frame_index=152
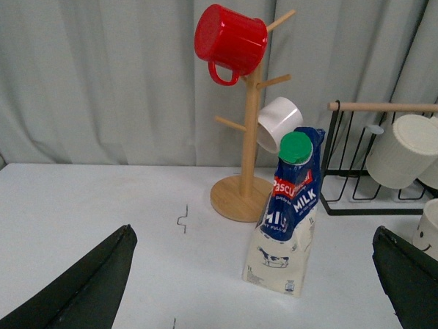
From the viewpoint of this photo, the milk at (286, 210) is 30 cm away.
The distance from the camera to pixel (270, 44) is 47 cm.
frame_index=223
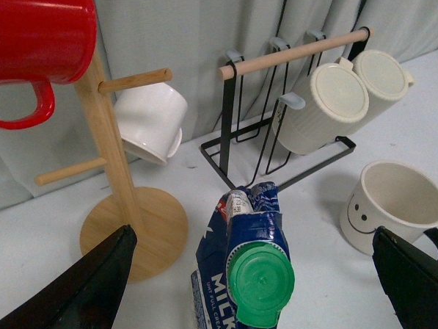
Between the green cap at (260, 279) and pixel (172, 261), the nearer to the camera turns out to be the green cap at (260, 279).
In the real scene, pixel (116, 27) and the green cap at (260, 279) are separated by 25 cm, point to point.
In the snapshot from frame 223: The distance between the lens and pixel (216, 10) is 33 cm.
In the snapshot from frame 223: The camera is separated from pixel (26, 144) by 30 cm.
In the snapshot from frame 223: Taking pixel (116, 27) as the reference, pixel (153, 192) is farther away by 12 cm.
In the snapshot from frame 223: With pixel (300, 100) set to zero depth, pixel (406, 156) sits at 20 cm.
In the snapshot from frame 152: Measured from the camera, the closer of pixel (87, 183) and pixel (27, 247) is pixel (27, 247).
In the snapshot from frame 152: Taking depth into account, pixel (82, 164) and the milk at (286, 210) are 49 cm apart.
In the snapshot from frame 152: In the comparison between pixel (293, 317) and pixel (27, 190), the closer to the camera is pixel (293, 317).
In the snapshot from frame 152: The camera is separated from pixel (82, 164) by 62 cm.
